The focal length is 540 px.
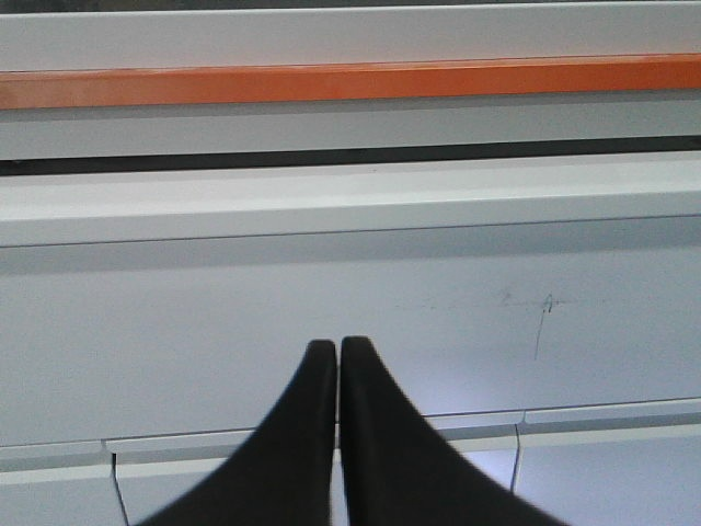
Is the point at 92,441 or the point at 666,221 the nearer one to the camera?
the point at 666,221

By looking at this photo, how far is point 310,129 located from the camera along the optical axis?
407mm

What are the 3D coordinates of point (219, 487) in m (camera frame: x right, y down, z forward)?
(-0.014, 0.030, 0.065)

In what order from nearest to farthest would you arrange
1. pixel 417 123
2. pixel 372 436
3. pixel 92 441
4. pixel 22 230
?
pixel 372 436 < pixel 22 230 < pixel 417 123 < pixel 92 441

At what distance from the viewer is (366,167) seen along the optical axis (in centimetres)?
41.6

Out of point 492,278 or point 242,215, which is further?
point 492,278

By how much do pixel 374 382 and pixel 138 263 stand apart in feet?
1.103

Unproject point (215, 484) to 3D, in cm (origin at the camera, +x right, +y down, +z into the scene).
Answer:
(-1.5, 3.0, 6.6)

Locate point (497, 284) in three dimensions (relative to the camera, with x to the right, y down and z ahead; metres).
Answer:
(0.128, 0.035, 0.424)

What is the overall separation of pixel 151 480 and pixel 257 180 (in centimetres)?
31.3

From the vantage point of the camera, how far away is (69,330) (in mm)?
418

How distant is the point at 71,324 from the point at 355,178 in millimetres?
244

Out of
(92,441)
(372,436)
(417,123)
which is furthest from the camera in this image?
(92,441)

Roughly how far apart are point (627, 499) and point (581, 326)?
24.3 centimetres

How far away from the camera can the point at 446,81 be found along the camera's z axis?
380 mm

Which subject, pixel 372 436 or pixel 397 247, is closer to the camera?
pixel 372 436

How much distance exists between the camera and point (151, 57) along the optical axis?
375 millimetres

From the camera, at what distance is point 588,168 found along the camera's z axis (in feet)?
1.342

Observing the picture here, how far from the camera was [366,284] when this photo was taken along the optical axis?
0.418 metres

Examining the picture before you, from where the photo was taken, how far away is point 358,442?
0.078m

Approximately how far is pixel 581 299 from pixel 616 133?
0.136m

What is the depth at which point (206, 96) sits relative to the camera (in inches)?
14.52

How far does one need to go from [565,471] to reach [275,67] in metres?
0.464
